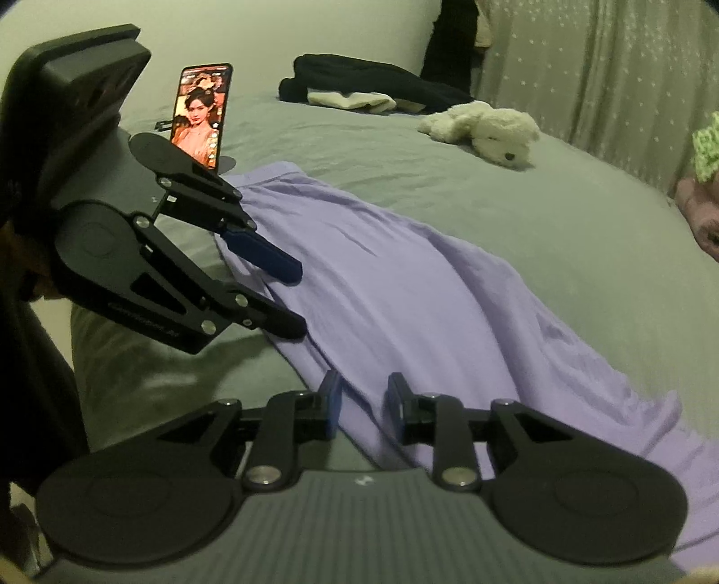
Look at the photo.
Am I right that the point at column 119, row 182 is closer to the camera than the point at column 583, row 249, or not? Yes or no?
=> yes
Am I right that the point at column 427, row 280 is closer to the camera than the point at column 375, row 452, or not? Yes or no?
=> no
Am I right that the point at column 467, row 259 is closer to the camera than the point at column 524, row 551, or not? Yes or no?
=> no
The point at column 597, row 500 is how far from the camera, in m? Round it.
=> about 0.04 m
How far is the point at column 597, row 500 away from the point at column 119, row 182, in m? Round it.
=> about 0.20 m
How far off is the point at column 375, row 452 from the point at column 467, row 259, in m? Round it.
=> about 0.16 m
